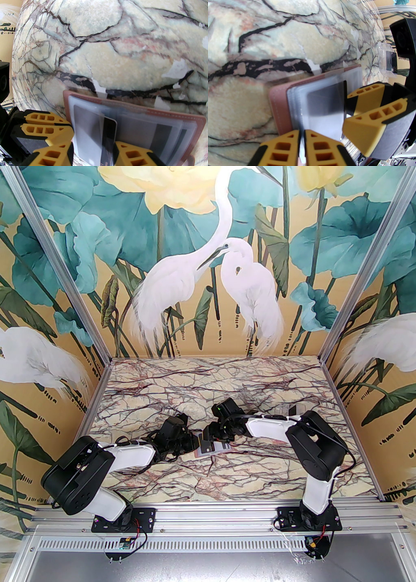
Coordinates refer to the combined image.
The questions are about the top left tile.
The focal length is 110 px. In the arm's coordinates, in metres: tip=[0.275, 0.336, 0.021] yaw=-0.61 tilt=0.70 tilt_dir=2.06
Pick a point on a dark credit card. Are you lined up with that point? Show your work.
Dark credit card: at (109, 129)
Where the gripper would land if it went straight down: (106, 129)
Gap right in the picture ≈ 0.003 m
Gap up in the picture ≈ 0.001 m
Picture right, in the arm's axes = (cos(yaw), sin(yaw)) = (cos(-0.61), sin(-0.61)) = (0.820, -0.573)
Picture up, in the arm's axes = (-sin(yaw), cos(yaw)) = (0.573, 0.820)
Move = gap right × picture right + gap up × picture up = 0.003 × (0.820, -0.573) + 0.001 × (0.573, 0.820) = (0.003, -0.001) m
New position = tip + move = (0.275, 0.336) + (0.003, -0.001) = (0.278, 0.335) m
Length of the move = √(0.003² + (-0.001)²) = 0.003 m
Lined up (within 0.02 m)? 0.003 < 0.02, so yes
